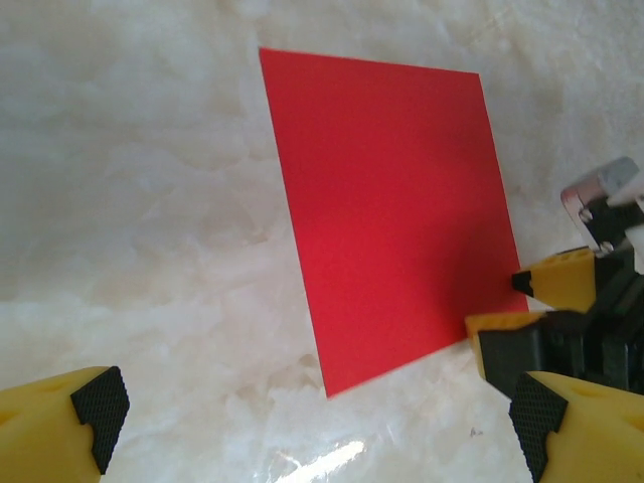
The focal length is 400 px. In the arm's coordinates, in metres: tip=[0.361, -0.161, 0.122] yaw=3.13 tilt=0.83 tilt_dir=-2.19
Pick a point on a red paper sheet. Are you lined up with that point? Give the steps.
Red paper sheet: at (408, 252)
Spot straight below the gripper: (195, 355)
Gap right in the image ≈ 0.132 m
Gap up in the image ≈ 0.062 m
Image right, in the arm's axes = (cos(yaw), sin(yaw)) = (cos(3.13), sin(3.13)) = (-1.000, 0.012)
Image up, in the arm's axes = (-sin(yaw), cos(yaw)) = (-0.012, -1.000)
Move = gap right × image right + gap up × image up = 0.132 × (-1.000, 0.012) + 0.062 × (-0.012, -1.000) = (-0.133, -0.060) m
Goal = tip + move = (0.361, -0.161) + (-0.133, -0.060) = (0.228, -0.221) m
Distance to move = √((-0.133)² + (-0.060)²) = 0.146 m
Lined up (within 0.02 m)? 0.146 ≥ 0.02, so no
